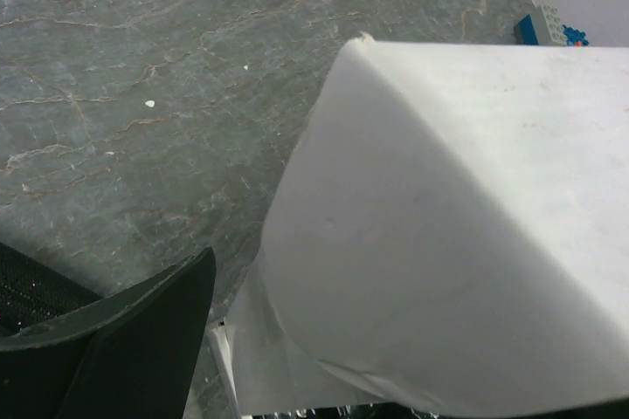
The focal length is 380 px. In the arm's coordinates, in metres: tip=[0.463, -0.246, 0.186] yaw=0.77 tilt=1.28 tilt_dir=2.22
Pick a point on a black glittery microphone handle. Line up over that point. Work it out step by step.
Black glittery microphone handle: pixel (0, 284)
Going straight down, the gripper lands at: (238, 308)
Error right in the picture ≈ -0.144 m
Error up in the picture ≈ 0.003 m
Picture right, in the arm's axes = (cos(yaw), sin(yaw)) = (cos(0.77), sin(0.77)) = (0.718, 0.696)
Picture up, in the arm's axes = (-sin(yaw), cos(yaw)) = (-0.696, 0.718)
Move = error right × picture right + error up × picture up = -0.144 × (0.718, 0.696) + 0.003 × (-0.696, 0.718) = (-0.105, -0.098) m
Goal = tip + move = (0.463, -0.246) + (-0.105, -0.098) = (0.358, -0.344) m
Length of the move = √((-0.105)² + (-0.098)²) = 0.144 m
Lined up already (within 0.02 m)? 0.144 ≥ 0.02, so no
